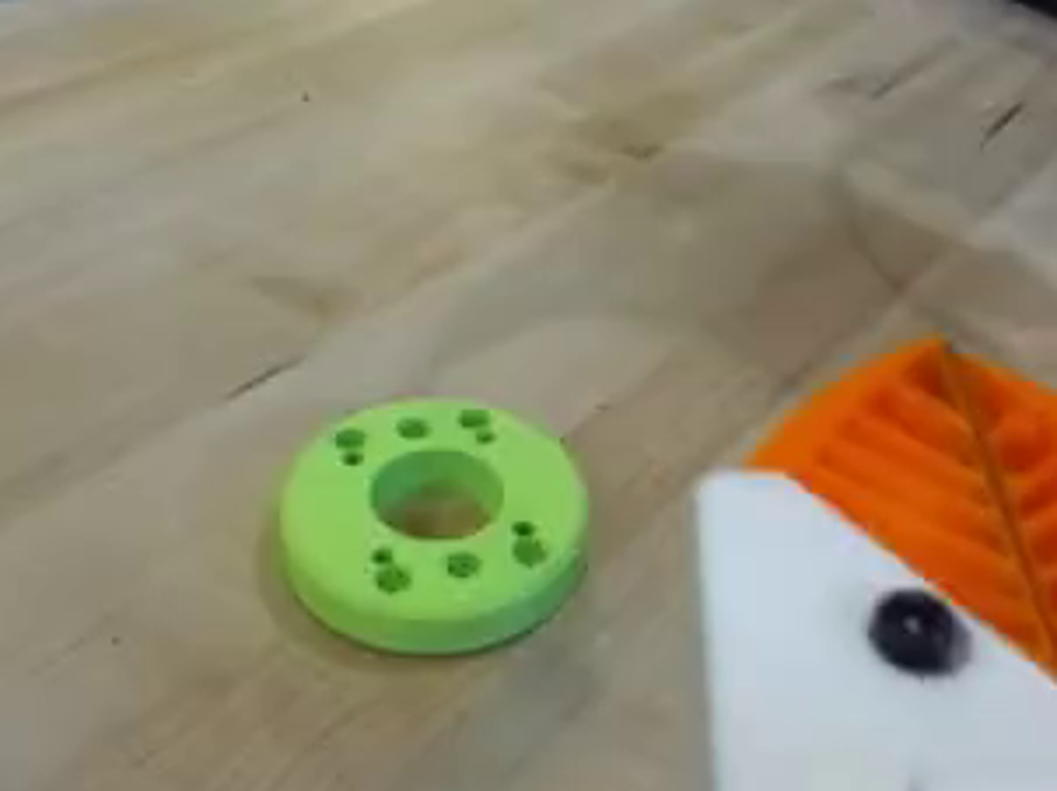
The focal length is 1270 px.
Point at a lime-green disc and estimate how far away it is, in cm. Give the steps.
Location: (439, 498)
Endpoints: (278, 526), (586, 526)
Apparent size = 586 - 278 = 308 px
Physical size ≈ 8.6 cm
Depth = focal length × physical size / apparent size = 1270 × 8.6 / 308 = 35.5 cm
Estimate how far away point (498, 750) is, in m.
0.327
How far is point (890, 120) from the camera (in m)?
0.647
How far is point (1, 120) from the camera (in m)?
0.547
